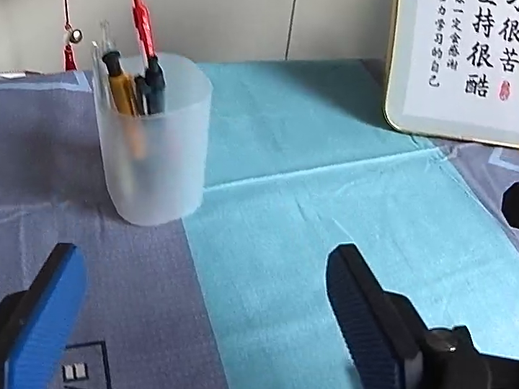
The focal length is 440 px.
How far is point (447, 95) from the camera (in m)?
0.385
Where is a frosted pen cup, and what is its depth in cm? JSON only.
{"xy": [151, 157], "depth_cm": 26.4}
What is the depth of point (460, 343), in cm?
6.9
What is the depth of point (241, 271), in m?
0.272
